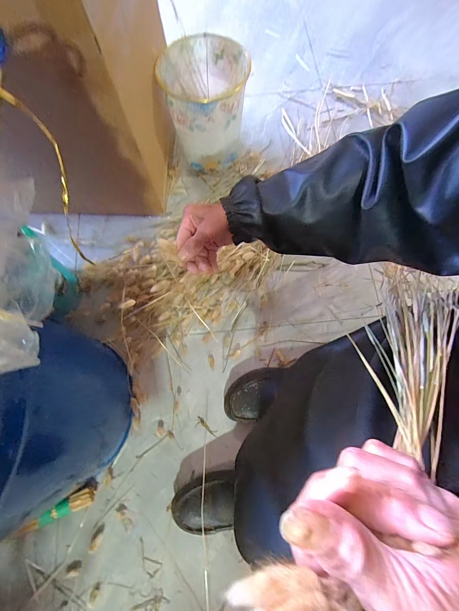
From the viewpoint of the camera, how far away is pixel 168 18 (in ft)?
2.266

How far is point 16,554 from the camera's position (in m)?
0.571

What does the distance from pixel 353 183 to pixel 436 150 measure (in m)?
0.104

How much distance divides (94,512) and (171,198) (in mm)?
813

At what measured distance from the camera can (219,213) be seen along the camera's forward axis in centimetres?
40.6

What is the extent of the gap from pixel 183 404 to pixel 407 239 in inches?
21.89

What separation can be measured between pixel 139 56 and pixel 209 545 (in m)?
1.212

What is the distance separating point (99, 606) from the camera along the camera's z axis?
1.820 ft

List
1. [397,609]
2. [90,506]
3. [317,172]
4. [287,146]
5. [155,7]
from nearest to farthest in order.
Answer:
[397,609]
[317,172]
[90,506]
[155,7]
[287,146]

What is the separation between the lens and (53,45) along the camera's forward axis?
403 millimetres

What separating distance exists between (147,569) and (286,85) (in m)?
1.393

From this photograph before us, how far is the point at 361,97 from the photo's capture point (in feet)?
3.010

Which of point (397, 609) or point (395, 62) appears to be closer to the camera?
point (397, 609)

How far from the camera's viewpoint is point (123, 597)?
1.840 ft

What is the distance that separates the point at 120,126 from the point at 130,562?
2.883ft

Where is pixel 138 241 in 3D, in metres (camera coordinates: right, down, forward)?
(-0.252, -0.178, 0.773)

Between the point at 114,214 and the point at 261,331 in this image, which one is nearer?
the point at 261,331

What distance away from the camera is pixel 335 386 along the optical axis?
42.1cm

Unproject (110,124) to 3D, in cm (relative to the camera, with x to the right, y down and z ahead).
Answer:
(-22.4, -34.3, 52.6)

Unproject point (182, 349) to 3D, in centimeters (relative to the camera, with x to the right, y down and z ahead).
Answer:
(-11.9, 11.1, 69.6)

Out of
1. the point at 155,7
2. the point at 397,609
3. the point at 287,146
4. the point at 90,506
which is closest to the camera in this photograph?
the point at 397,609

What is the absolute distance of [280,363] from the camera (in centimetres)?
68.2

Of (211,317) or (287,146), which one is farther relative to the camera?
(287,146)
